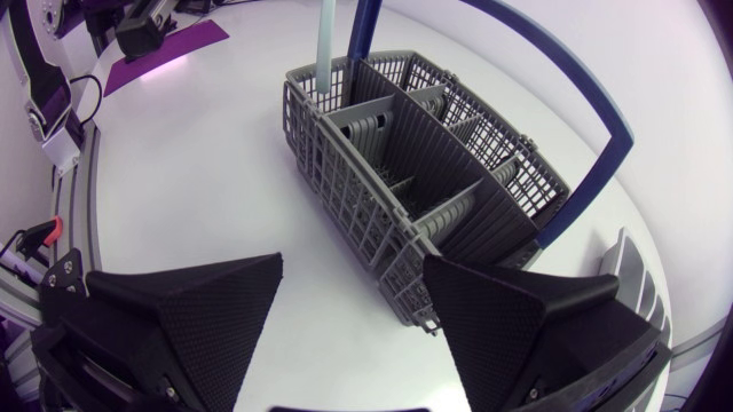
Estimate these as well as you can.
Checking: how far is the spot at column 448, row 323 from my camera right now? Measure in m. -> 0.080 metres
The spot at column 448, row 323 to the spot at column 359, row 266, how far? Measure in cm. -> 16.0 centimetres
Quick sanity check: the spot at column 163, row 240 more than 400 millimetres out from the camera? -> Nope
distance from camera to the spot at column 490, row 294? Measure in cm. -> 5.7 centimetres
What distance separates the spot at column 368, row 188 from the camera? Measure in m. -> 0.150 metres
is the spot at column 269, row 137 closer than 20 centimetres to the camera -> Nope
